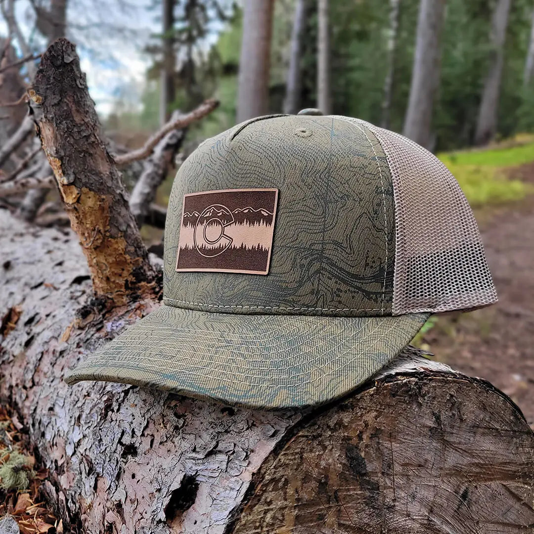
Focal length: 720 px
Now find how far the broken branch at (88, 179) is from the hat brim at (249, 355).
Around 6.9 in

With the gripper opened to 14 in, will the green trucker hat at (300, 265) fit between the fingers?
Yes

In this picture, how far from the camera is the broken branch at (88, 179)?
Around 18.0 in

